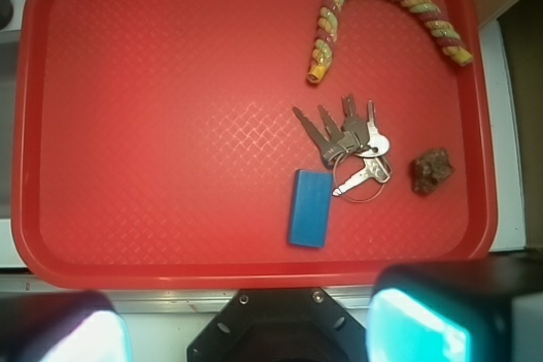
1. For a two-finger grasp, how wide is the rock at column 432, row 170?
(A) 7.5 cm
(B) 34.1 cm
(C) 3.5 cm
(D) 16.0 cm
(C) 3.5 cm
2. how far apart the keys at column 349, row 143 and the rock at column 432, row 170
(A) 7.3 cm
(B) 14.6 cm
(A) 7.3 cm
